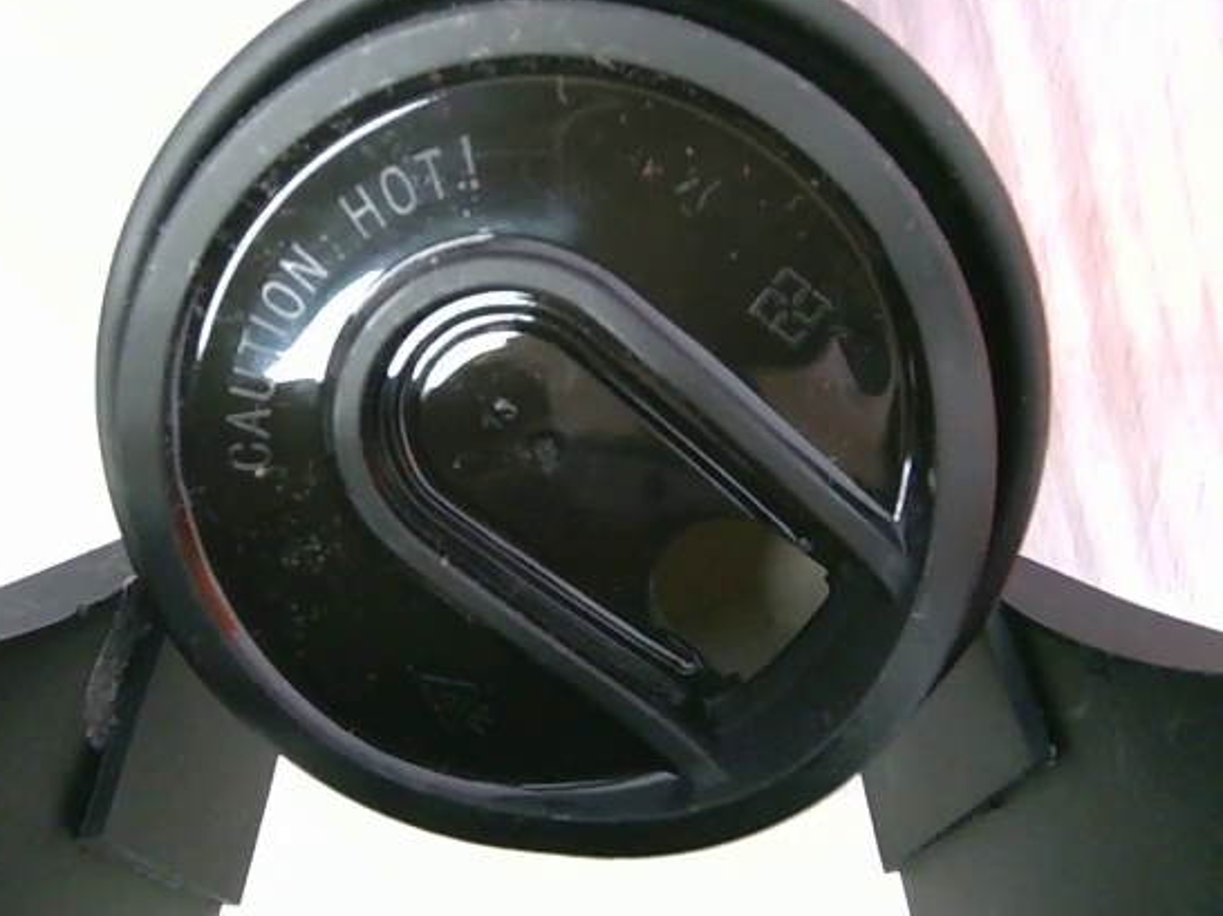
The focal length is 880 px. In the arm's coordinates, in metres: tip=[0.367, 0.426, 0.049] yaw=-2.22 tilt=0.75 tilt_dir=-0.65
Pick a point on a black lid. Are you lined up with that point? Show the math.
Black lid: pixel (520, 283)
Going straight down, the gripper lands at: (564, 483)
Offset right in the image ≈ -0.002 m
Offset up in the image ≈ 0.035 m
Image right, in the arm's axes = (cos(yaw), sin(yaw)) = (cos(-2.22), sin(-2.22)) = (-0.605, -0.797)
Image up, in the arm's axes = (-sin(yaw), cos(yaw)) = (0.797, -0.605)
Move = offset right × image right + offset up × image up = -0.002 × (-0.605, -0.797) + 0.035 × (0.797, -0.605) = (0.029, -0.020) m
Goal = tip + move = (0.367, 0.426) + (0.029, -0.020) = (0.396, 0.406) m
Distance to move = √(0.029² + (-0.020)²) = 0.035 m
Lined up (within 0.02 m)? 0.035 ≥ 0.02, so no
